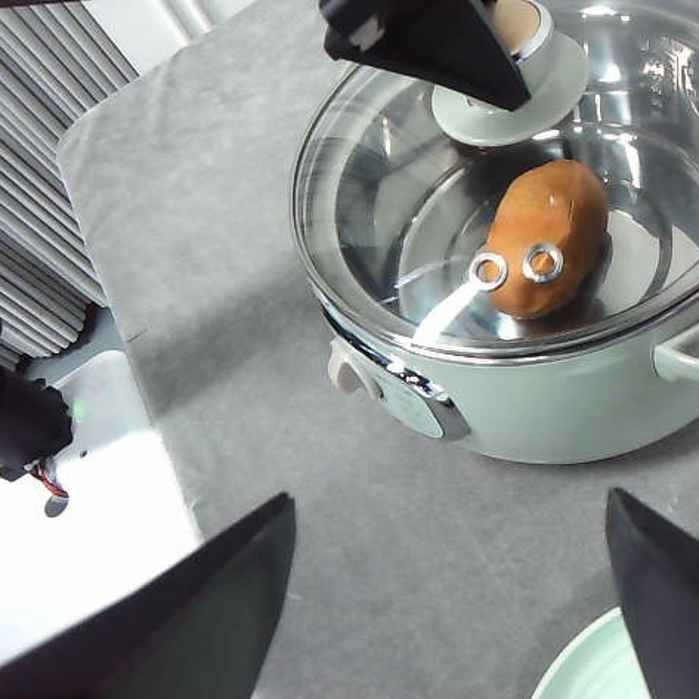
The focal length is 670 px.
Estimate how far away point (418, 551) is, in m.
0.380
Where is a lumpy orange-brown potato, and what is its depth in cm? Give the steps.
Position in the image: (551, 206)
Edges: (520, 316), (572, 159)
Apparent size = sqrt((572 - 520)^2 + (316 - 159)^2) = 165 px
True size ≈ 8.9 cm
Depth = focal length * true size / apparent size = 670 * 8.9 / 165 = 36.1 cm
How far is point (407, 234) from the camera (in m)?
0.428
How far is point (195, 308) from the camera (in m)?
0.525
